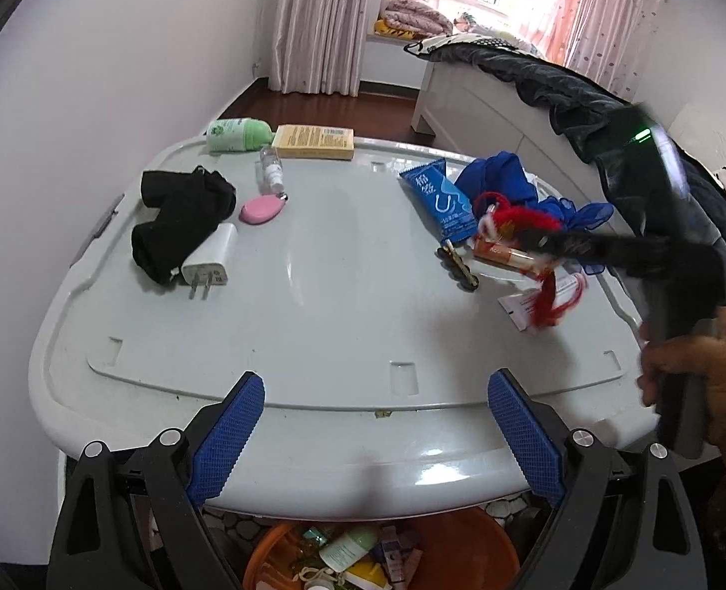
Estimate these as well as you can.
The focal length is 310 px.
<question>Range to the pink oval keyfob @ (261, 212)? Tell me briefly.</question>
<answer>Maybe 28.8 cm.</answer>
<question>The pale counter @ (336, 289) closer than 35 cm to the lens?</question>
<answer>Yep.</answer>
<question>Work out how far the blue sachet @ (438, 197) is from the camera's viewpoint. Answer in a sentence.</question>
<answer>I'd estimate 32.0 cm.</answer>
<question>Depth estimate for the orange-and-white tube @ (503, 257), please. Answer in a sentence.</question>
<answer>It's 29.1 cm away.</answer>
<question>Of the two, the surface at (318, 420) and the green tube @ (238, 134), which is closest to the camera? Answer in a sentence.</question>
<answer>The surface at (318, 420) is in front.</answer>
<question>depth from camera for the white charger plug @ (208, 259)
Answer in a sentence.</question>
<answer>The depth is 21.9 cm.</answer>
